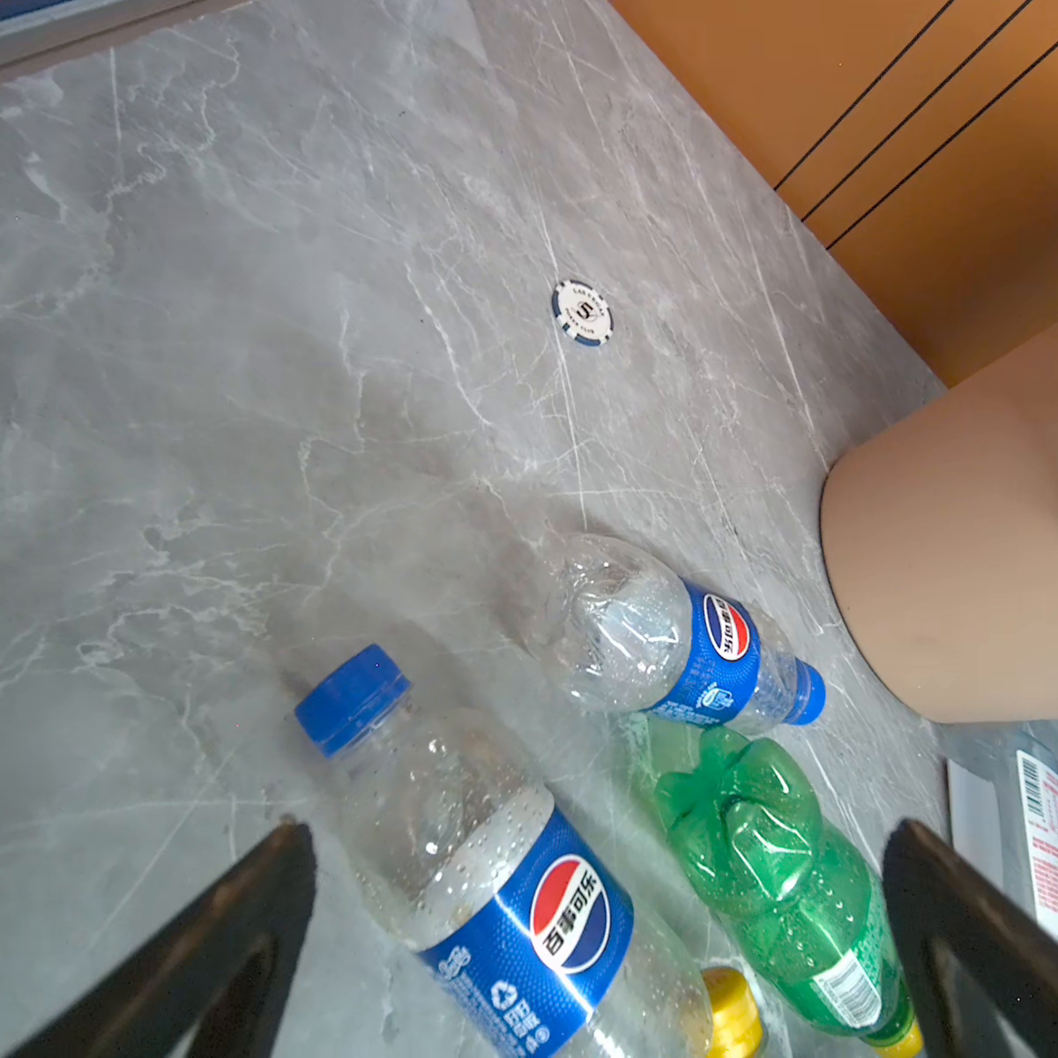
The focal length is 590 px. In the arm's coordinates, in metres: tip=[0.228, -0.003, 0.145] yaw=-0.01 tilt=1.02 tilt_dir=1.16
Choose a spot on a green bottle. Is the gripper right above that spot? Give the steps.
Green bottle: pixel (778, 872)
Going straight down, the gripper lands at: (421, 844)
Error right in the picture ≈ 0.123 m
Error up in the picture ≈ -0.012 m
Picture right, in the arm's axes = (cos(yaw), sin(yaw)) = (cos(-0.01), sin(-0.01)) = (1.000, -0.010)
Picture up, in the arm's axes = (-sin(yaw), cos(yaw)) = (0.010, 1.000)
Move = error right · picture right + error up · picture up = 0.123 · (1.000, -0.010) + (-0.012) · (0.010, 1.000) = (0.123, -0.013) m
Target = tip + move = (0.228, -0.003) + (0.123, -0.013) = (0.351, -0.016) m
Distance to move = √(0.123² + (-0.013)²) = 0.124 m
Lined up (within 0.02 m)? 0.124 ≥ 0.02, so no
